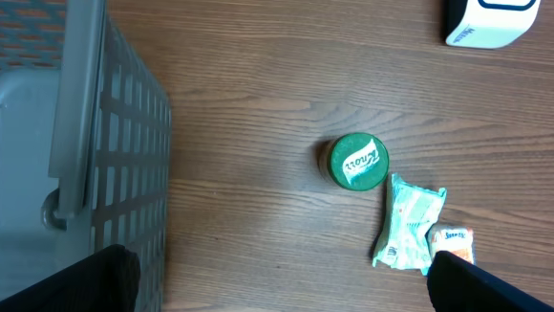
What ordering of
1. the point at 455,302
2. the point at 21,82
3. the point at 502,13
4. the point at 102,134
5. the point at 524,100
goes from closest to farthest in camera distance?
the point at 455,302, the point at 102,134, the point at 502,13, the point at 21,82, the point at 524,100

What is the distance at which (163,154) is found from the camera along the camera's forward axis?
1.167ft

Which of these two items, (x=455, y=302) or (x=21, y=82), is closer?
(x=455, y=302)

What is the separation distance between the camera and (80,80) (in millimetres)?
149

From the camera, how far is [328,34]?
430 millimetres

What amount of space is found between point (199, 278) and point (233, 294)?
0.05m

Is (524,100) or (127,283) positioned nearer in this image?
(127,283)

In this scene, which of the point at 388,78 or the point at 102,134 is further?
the point at 388,78

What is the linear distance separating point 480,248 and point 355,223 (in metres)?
0.18

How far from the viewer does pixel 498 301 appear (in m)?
0.07

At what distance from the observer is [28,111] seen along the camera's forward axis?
0.40m

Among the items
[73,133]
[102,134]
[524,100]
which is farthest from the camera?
[524,100]

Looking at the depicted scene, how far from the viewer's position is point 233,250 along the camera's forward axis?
1.371 feet

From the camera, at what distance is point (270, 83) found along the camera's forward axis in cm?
42.6

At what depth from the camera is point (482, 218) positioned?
426 mm

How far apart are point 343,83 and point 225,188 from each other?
215mm

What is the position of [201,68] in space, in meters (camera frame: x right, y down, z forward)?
(-0.104, -0.120, 0.425)

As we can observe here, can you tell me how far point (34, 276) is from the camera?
0.39 meters

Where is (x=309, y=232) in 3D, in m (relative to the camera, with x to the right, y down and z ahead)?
(0.045, 0.103, 0.421)

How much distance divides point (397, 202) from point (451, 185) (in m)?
0.10

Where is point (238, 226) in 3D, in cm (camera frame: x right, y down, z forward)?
(-5.2, 9.4, 41.9)

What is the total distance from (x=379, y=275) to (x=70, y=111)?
40.6 cm

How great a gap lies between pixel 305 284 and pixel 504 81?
39.9 cm
